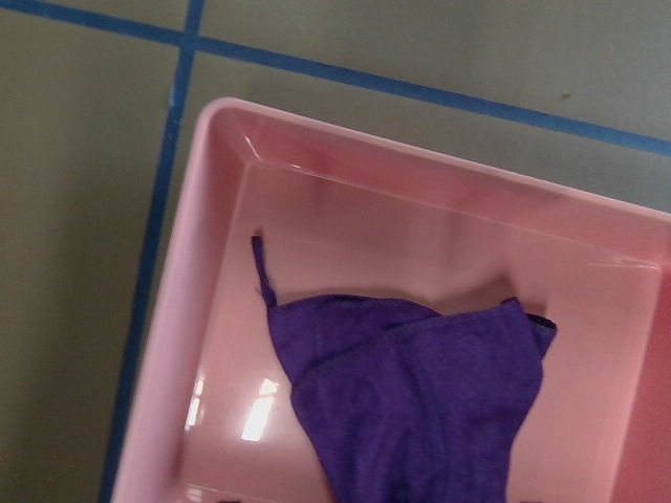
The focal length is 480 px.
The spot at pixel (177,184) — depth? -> 32.5 cm.
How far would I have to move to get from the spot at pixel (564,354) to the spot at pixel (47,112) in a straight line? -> 38.9 cm.
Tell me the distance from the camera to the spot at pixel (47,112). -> 31.8 cm.
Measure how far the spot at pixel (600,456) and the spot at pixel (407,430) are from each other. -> 14.6 cm.
